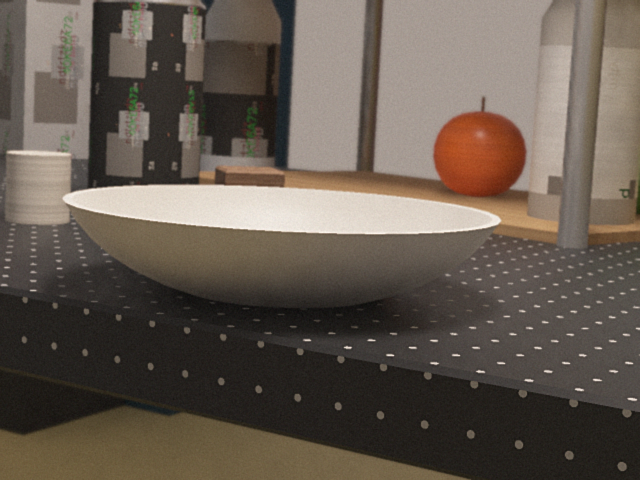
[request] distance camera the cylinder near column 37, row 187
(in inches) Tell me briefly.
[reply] Close to 23.4 inches.
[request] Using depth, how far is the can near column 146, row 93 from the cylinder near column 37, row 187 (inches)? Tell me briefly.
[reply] I get 4.4 inches.
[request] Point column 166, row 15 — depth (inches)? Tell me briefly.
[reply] Around 26.7 inches.
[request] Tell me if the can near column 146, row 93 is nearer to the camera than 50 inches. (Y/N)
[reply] Y.
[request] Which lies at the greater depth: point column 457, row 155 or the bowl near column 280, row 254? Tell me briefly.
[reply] Point column 457, row 155 is the more distant one.
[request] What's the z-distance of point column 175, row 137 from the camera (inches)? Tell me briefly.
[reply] Approximately 27.2 inches.
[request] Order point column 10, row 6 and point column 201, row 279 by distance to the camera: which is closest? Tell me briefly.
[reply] That's point column 201, row 279.
